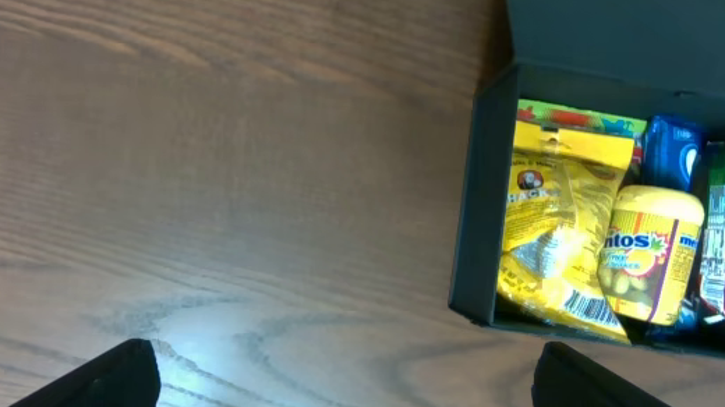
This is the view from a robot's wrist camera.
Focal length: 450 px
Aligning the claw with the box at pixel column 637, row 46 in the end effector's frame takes 21.4 centimeters to the right and 3.2 centimeters up.
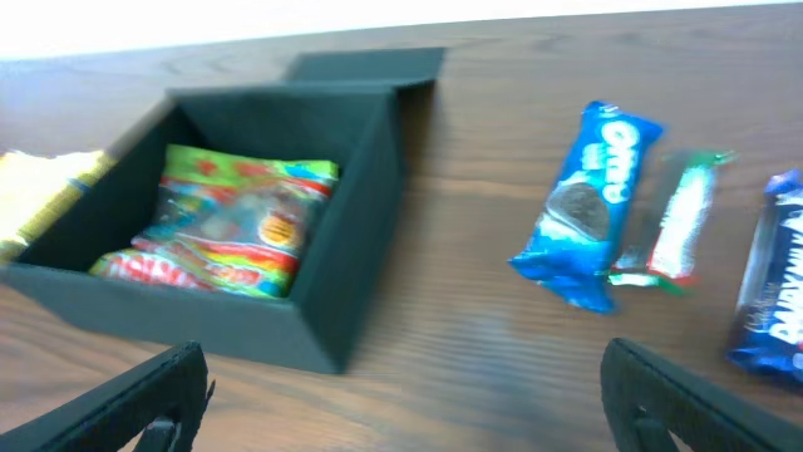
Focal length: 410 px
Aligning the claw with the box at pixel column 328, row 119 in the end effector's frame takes 5.7 centimeters to the left and 1.3 centimeters up.
